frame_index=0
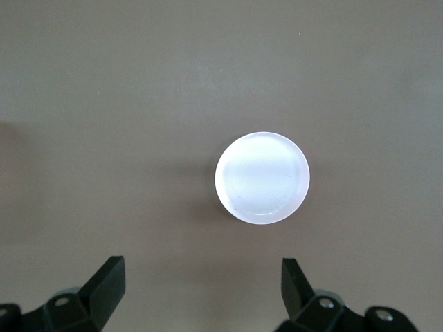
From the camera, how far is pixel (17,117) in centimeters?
52.5 cm.

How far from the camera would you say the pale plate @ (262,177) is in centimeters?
53.9 cm.

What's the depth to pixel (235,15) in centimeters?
49.5 cm.

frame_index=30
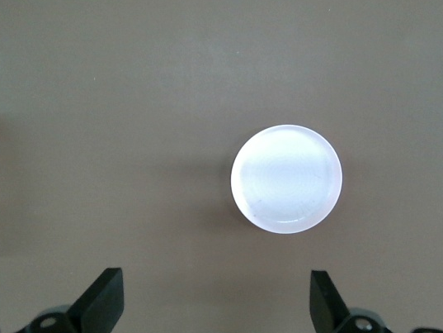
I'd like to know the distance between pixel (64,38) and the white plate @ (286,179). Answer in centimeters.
43.5 cm.

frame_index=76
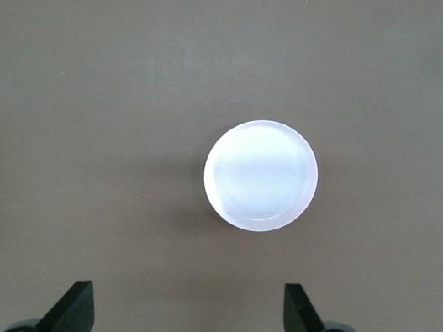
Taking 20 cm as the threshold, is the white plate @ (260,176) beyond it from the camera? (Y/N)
Y.

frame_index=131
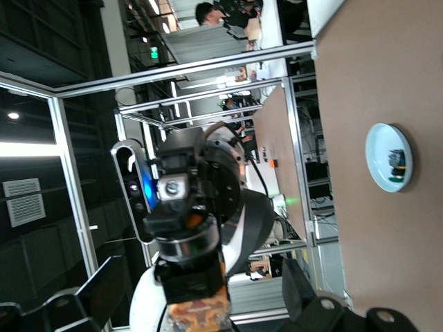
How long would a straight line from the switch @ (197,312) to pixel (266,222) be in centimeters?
27.3 cm.

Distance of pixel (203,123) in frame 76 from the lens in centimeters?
53.5 cm.

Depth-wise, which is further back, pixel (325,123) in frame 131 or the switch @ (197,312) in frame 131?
Pixel (325,123) in frame 131.

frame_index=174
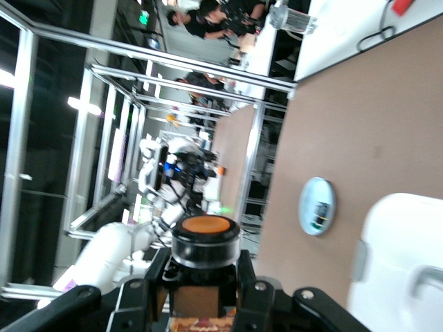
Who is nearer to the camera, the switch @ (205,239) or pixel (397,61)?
The switch @ (205,239).

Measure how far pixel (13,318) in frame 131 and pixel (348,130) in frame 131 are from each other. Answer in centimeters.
101.0 cm.

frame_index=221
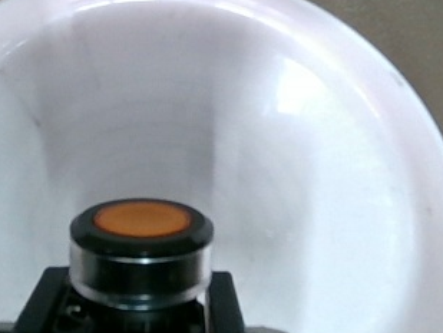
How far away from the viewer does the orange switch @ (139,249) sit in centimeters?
12.7 cm.

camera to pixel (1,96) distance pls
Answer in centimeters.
16.5 cm.

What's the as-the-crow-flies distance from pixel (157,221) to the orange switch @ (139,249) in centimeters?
1.5 cm.

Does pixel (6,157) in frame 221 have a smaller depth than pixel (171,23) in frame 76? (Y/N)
Y.

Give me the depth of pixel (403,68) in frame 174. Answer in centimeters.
61.0 cm.

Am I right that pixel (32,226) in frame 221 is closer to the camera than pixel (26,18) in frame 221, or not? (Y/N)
N.

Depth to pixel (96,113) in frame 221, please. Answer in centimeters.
16.9 cm.

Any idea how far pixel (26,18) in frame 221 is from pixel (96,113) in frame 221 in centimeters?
3.6 cm.

